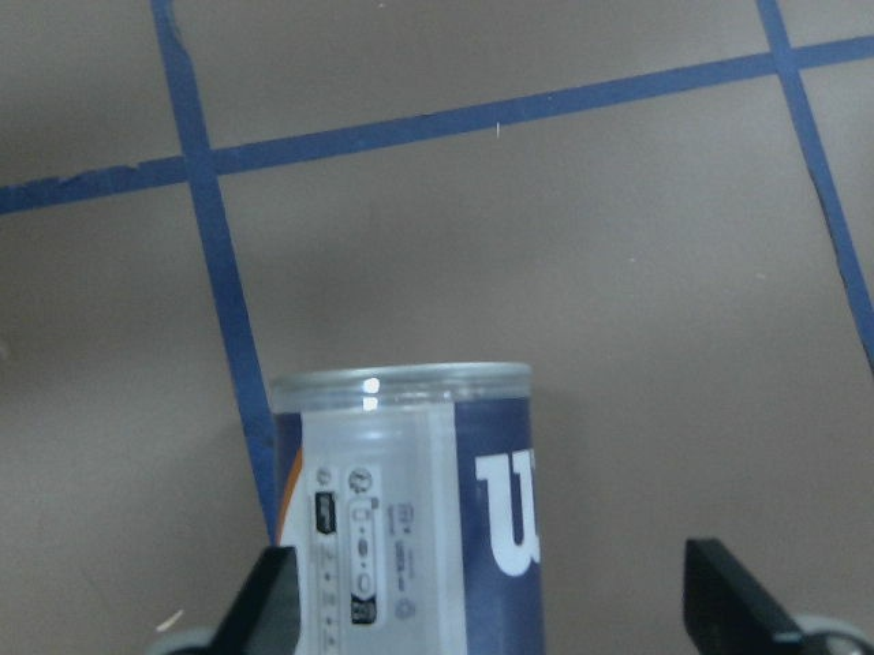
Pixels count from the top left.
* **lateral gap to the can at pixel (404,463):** 20 mm left
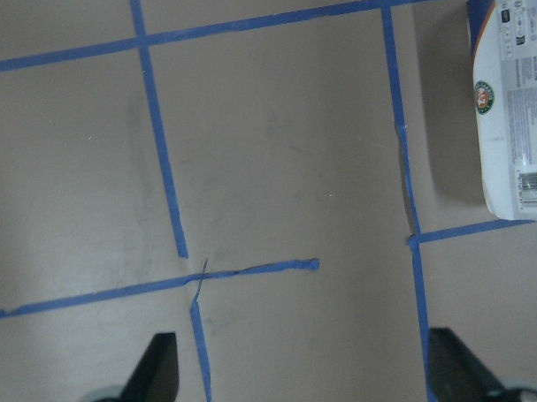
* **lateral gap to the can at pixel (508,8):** 186 mm right
